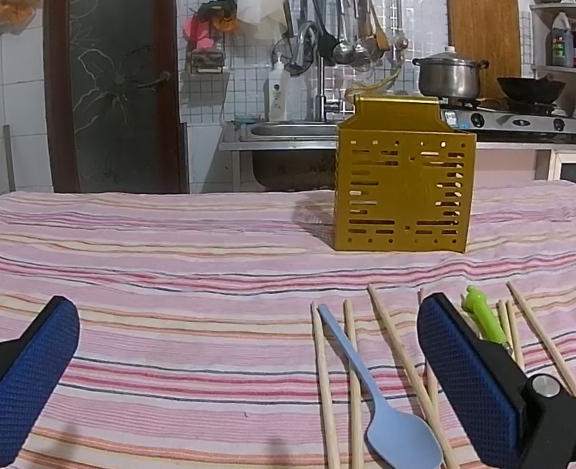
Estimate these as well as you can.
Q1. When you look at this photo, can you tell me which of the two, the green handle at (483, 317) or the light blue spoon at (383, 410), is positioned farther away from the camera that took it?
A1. the green handle

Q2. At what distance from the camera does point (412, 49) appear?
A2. approximately 165.1 cm

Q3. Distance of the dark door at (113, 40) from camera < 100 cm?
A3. no

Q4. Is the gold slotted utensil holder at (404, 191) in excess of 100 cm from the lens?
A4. no

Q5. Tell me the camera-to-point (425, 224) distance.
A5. approximately 43.4 cm

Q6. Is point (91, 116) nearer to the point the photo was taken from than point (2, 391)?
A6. no

